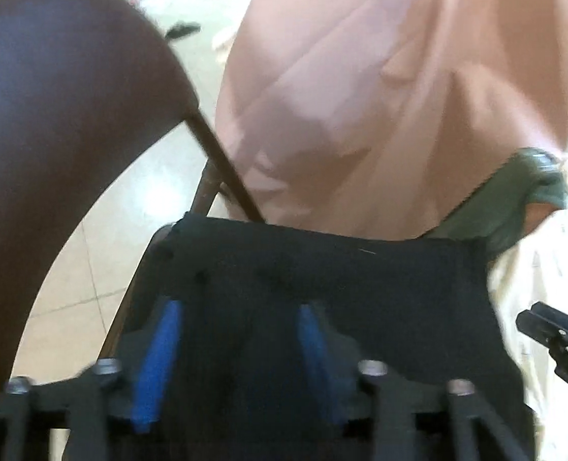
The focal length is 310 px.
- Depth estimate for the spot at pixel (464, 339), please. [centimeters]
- Approximately 16.6 cm
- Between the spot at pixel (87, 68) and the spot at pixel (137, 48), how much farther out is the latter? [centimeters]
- Approximately 2.7 cm
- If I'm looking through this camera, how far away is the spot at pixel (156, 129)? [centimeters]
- Approximately 21.8 cm
